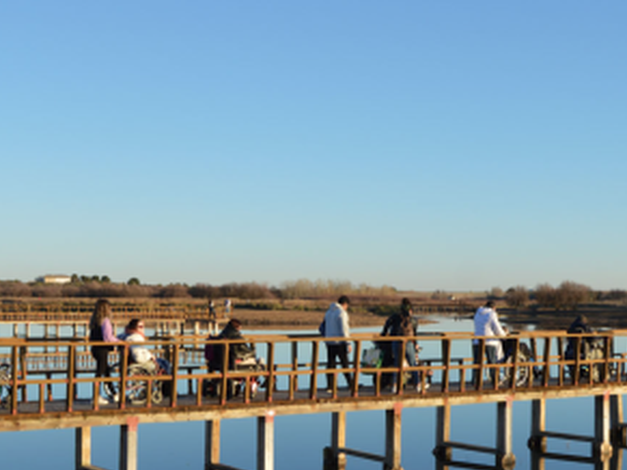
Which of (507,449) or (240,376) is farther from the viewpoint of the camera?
(507,449)

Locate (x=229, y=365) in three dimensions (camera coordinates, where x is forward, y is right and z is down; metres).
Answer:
(19.57, -1.56, 2.43)

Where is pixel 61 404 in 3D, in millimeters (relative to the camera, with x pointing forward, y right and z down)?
(17935, -4299, 2887)

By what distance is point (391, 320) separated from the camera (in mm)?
19644

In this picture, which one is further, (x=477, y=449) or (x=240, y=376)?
(x=477, y=449)

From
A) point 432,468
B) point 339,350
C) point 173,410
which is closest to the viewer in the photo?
point 173,410

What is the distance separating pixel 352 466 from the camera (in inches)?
931

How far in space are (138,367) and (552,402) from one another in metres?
23.0

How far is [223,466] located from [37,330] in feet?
184

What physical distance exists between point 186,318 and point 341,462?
4157cm

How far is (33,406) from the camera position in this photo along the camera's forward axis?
57.4ft

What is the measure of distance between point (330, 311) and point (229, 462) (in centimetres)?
654

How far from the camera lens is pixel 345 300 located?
64.2ft

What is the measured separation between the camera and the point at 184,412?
1732 cm

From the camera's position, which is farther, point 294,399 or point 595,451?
point 595,451

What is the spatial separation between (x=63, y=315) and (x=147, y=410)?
1655 inches

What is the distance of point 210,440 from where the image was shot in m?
21.0

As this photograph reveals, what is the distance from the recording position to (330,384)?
65.8 feet

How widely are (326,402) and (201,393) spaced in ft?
7.34

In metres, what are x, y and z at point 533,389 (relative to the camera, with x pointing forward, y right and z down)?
(21.37, 4.46, 3.13)

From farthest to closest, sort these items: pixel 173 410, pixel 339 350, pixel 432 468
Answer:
pixel 432 468
pixel 339 350
pixel 173 410

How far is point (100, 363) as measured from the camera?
687 inches

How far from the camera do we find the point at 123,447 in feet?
57.6
